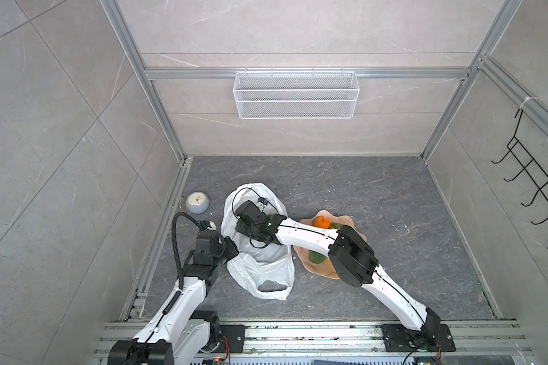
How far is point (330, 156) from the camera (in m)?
1.235
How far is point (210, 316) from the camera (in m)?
0.662
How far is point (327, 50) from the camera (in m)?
0.884
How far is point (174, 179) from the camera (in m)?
1.208
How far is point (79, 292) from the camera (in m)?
0.678
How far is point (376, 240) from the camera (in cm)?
95.4
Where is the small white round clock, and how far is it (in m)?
(197, 202), 1.009 m
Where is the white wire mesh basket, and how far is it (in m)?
(329, 99), 0.951 m
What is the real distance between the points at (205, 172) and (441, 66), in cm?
103.9
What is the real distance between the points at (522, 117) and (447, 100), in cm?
33.0
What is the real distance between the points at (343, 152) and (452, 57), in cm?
56.3
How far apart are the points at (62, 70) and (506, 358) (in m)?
1.424
